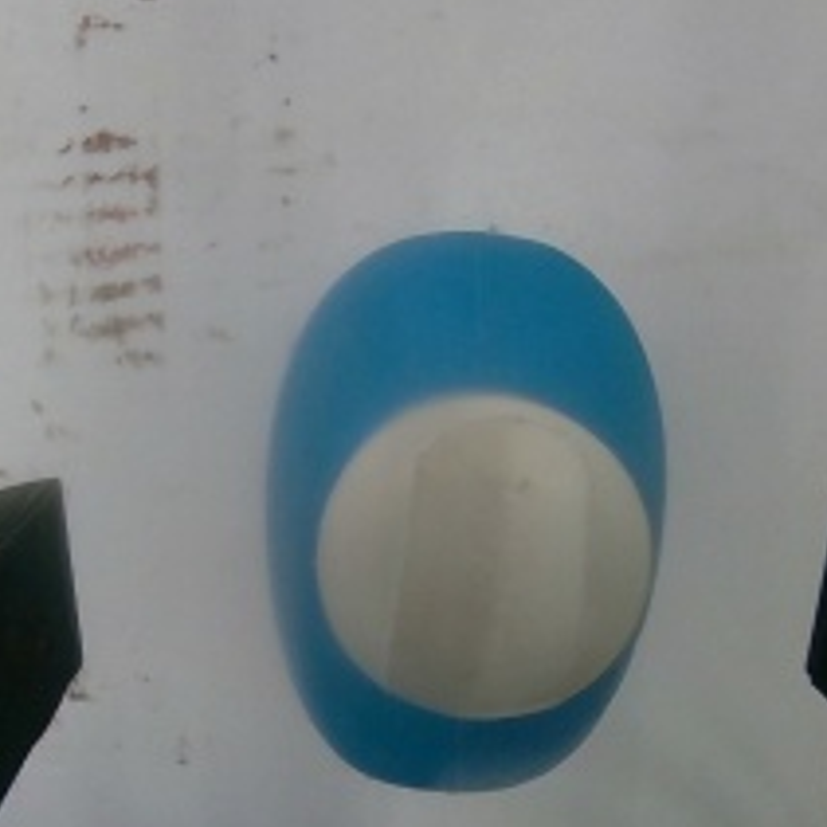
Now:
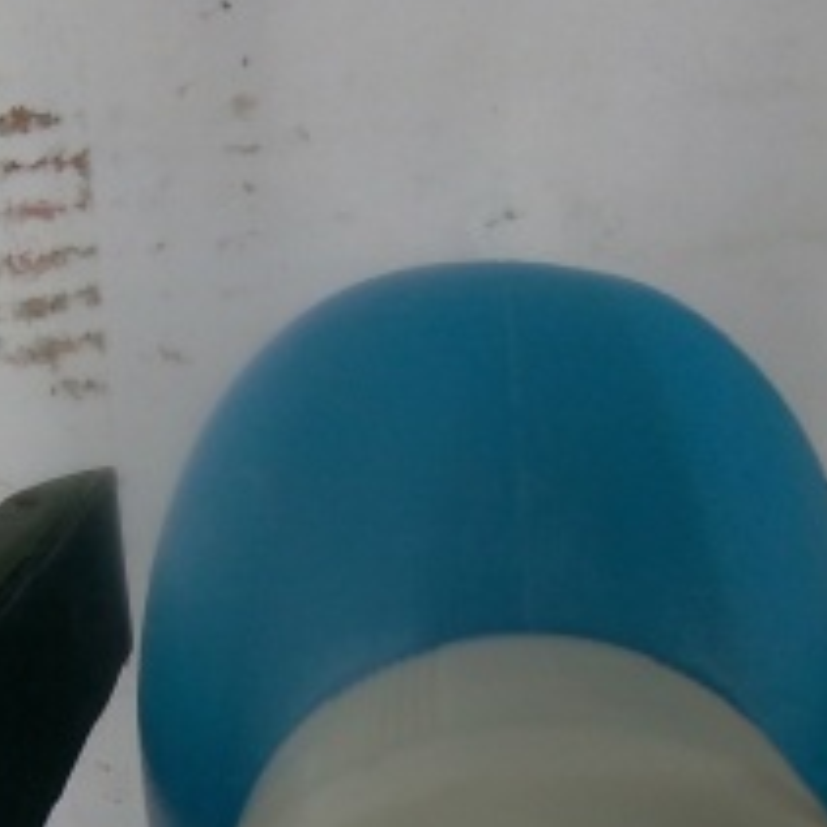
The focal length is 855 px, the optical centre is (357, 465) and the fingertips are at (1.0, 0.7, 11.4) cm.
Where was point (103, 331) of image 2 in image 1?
[163, 312]
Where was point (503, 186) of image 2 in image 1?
[488, 206]
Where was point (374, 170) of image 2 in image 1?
[386, 190]
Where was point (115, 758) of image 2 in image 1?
[154, 670]
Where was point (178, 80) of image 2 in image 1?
[232, 114]
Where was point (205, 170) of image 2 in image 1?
[252, 186]
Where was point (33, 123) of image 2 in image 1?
[114, 144]
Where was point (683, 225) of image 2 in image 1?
[631, 242]
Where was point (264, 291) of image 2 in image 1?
[295, 284]
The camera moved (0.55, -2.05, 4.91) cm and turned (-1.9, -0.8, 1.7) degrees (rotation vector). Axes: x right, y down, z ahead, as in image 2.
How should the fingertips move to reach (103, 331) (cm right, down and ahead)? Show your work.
Same point in image 1: (163, 312)
Lens distortion: small
Corrected for the turn = (163, 312) rotated by (1.9, 0.8, -1.7) degrees = (169, 289)
Shift in x = 169 - 103 = 66 px
Pixels from centre = 169 - 357 = -188 px
Depth = (focal length * move right - pixels from centre * move ahead) / shift = (855 * 0.55 - (-188) * 4.91) / 66 = (470.25 - (-923.08)) / 66 = 1393.33 / 66 = 21.1 cm
Right of the camera = (x - centre x) * depth / focal length = (103 - 357) * 21.1 / 855 = -6.3 cm
Down from the camera = (y - centre y) * depth / focal length = (331 - 465) * 21.1 / 855 = -3.3 cm
From the fingertips = (right, down, depth) - fingertips = (-6.3, -3.3, 21.1) - (1.0, 0.7, 11.4) = (-7.3, -4.0, 9.7) cm
Would closing now pinch that exact spot? no
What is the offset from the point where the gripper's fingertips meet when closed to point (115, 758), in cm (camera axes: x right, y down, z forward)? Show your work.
Same point in image 1: (154, 670)
Lens distortion: small
Corrected for the turn = (154, 670) rotated by (1.9, 0.8, -1.7) degrees = (174, 645)
Shift in y = 645 - 758 = -113 px
Pixels from centre = 645 - 465 = 180 px
Depth = (focal length * move down - pixels from centre * move ahead) / shift = (855 * (-2.05) - 180 * 4.91) / (-113) = (-1752.75 - 883.8) / (-113) = -2636.55 / (-113) = 23.3 cm
Right of the camera = (x - centre x) * depth / focal length = (115 - 357) * 23.3 / 855 = -6.6 cm
Down from the camera = (y - centre y) * depth / focal length = (758 - 465) * 23.3 / 855 = 8.0 cm
From the fingertips = (right, down, depth) - fingertips = (-6.6, 8.0, 23.3) - (1.0, 0.7, 11.4) = (-7.6, 7.3, 11.9) cm
Would closing now pinch that exact spot? no
